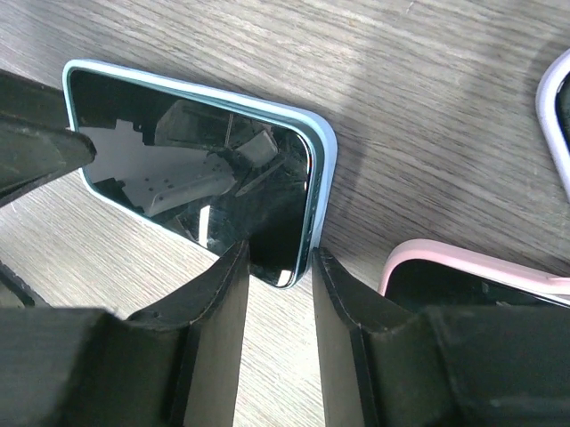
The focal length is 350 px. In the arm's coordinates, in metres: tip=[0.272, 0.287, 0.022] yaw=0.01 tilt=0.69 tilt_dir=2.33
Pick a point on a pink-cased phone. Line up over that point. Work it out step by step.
Pink-cased phone: pixel (537, 282)
Where the gripper would land: (279, 255)
Error right in the image ≈ 0.089 m
Error up in the image ≈ 0.015 m (measured in the arm's xy plane; from this camera angle, the point appears below the landing spot)
Image right, in the arm's axes = (cos(yaw), sin(yaw)) = (cos(0.01), sin(0.01)) = (1.000, 0.010)
Image up, in the arm's axes = (-sin(yaw), cos(yaw)) = (-0.010, 1.000)
Move = error right × image right + error up × image up = 0.089 × (1.000, 0.010) + 0.015 × (-0.010, 1.000) = (0.089, 0.016) m
Target = tip + move = (0.272, 0.287) + (0.089, 0.016) = (0.361, 0.303) m
Length of the move = √(0.089² + 0.016²) = 0.090 m
Lined up to begin with (within 0.02 m)? 0.090 ≥ 0.02, so no
